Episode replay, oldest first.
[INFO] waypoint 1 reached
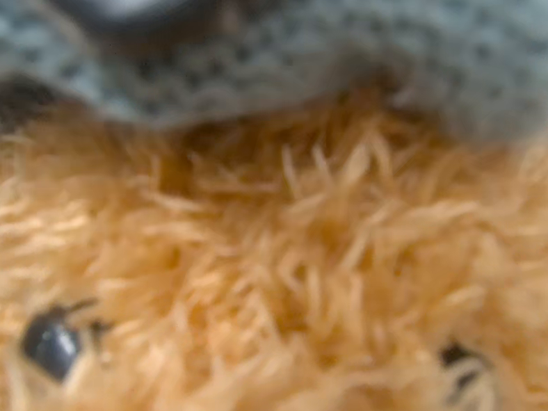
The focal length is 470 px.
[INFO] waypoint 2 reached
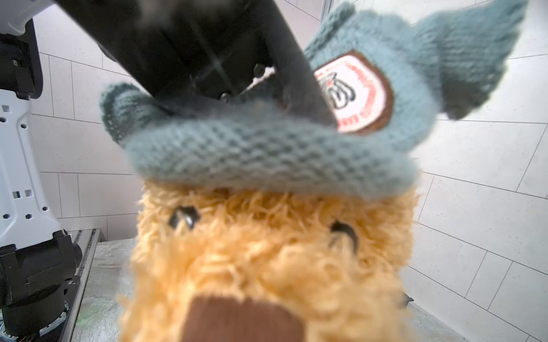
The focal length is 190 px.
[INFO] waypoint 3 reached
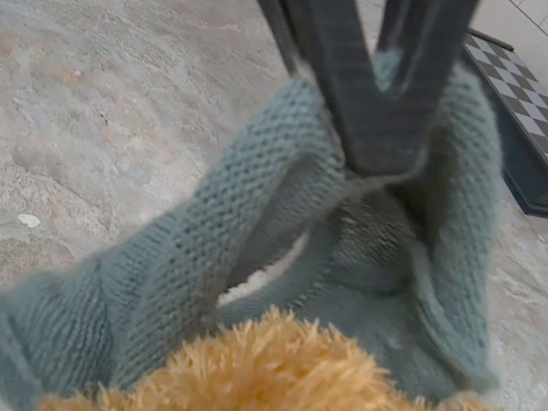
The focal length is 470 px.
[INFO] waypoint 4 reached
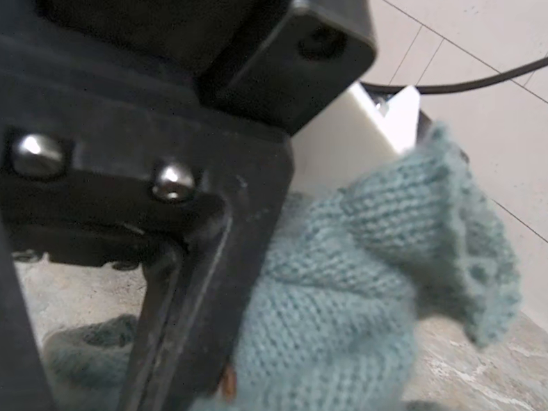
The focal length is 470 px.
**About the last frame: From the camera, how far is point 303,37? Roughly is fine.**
3 inches.

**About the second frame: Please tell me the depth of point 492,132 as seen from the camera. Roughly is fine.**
17 inches.

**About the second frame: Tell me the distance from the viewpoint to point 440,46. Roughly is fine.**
3 inches.

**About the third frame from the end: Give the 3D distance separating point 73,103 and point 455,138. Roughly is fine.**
38 inches.

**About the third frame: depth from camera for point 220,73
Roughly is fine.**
14 inches.

